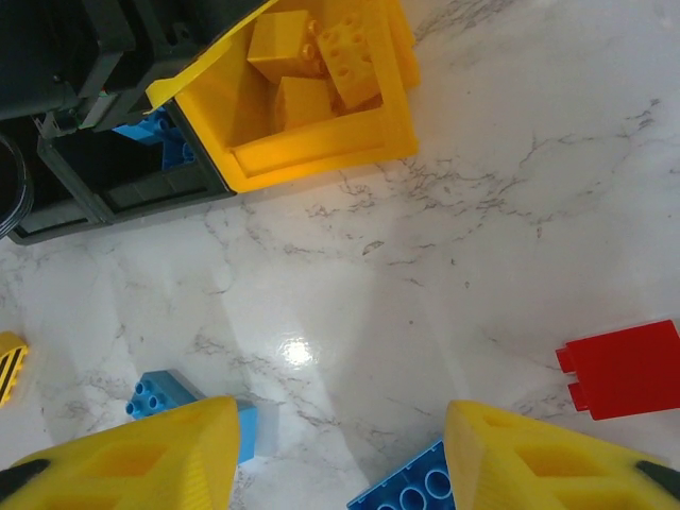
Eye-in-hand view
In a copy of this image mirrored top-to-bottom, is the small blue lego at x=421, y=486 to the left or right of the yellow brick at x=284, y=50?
right
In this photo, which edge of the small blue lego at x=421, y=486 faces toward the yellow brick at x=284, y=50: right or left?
left
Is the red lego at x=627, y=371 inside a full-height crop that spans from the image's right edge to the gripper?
yes
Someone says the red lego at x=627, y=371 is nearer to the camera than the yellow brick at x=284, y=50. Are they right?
yes
